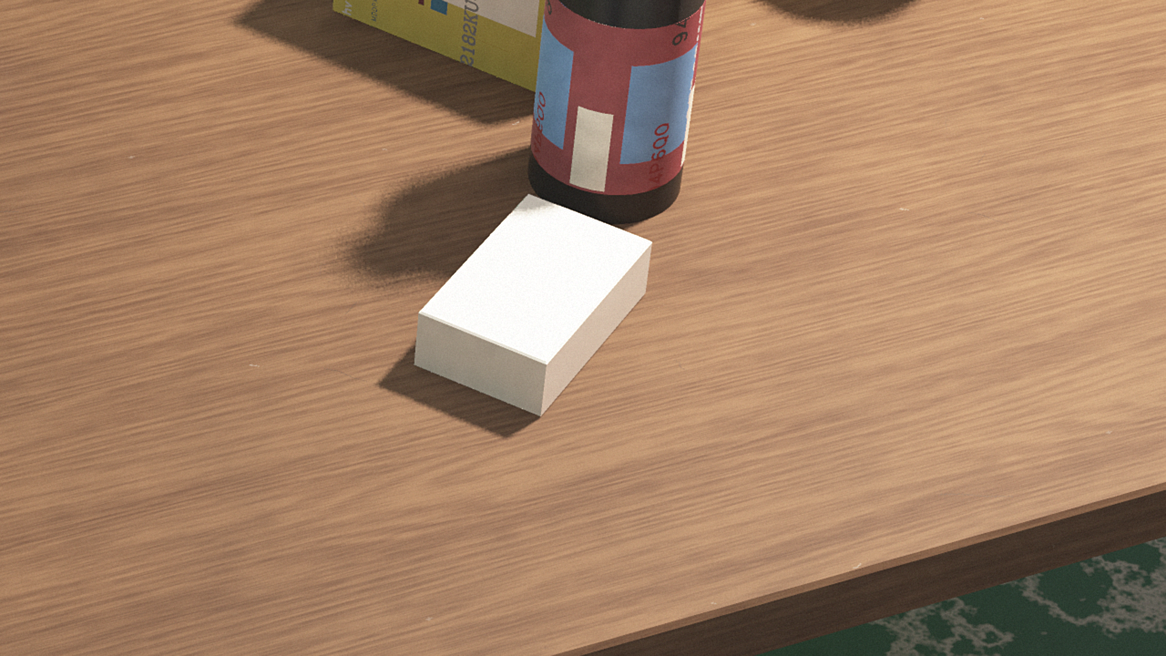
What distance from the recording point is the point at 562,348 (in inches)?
56.55

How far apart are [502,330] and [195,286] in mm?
130

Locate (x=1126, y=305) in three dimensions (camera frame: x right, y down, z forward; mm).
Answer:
(218, -9, 1530)

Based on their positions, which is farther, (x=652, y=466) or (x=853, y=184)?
(x=853, y=184)

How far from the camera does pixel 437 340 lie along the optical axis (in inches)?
56.92

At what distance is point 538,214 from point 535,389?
0.296 ft

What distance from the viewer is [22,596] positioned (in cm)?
134.2

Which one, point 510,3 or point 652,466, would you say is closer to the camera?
point 652,466

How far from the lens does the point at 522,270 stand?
1467 millimetres

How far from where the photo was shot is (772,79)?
1628 mm

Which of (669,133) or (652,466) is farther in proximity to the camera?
(669,133)

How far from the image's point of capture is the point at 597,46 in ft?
4.877

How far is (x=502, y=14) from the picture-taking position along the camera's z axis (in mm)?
1590

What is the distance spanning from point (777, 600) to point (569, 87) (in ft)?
0.795

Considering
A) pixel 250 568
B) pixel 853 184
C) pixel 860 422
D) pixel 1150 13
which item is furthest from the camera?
pixel 1150 13

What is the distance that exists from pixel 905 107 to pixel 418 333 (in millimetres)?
281

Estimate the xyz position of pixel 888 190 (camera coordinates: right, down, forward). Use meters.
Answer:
(0.126, -0.057, 1.575)

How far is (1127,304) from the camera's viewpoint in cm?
153.0

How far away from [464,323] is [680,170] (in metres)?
0.151

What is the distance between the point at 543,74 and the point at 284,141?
0.118m

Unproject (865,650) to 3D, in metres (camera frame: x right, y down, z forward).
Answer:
(0.180, 0.205, 2.434)

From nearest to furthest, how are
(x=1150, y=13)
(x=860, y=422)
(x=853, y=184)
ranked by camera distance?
(x=860, y=422) < (x=853, y=184) < (x=1150, y=13)

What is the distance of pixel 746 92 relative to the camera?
1.619m
